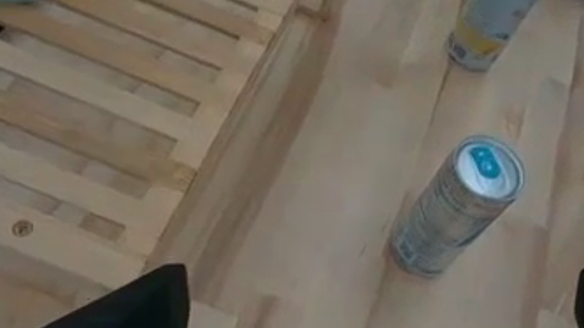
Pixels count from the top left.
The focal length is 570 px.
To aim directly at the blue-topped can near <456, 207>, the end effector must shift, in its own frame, down.
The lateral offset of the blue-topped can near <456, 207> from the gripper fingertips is 6 cm right.
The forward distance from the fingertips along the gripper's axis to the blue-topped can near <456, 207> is 26 cm.
